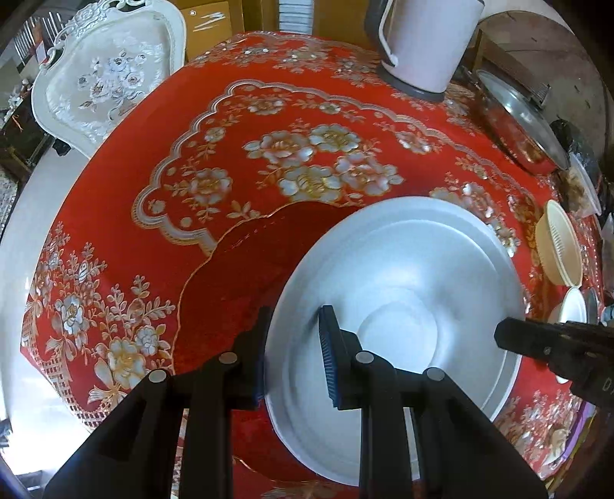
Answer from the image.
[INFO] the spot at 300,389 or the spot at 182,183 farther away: The spot at 182,183.
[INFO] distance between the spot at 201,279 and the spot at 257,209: 9 centimeters.
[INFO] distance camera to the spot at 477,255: 11 centimeters.
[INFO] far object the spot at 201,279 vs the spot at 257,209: The spot at 257,209.
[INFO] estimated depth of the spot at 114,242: 20 centimeters.
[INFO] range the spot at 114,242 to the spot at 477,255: 32 centimeters.
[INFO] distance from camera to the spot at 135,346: 17 centimeters.
